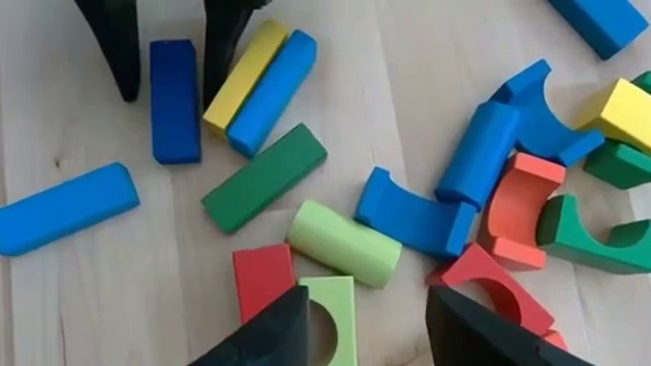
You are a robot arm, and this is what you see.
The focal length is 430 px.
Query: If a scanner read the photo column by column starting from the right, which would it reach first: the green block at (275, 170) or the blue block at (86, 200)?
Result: The green block.
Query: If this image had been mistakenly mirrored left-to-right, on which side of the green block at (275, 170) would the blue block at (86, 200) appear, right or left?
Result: Right.
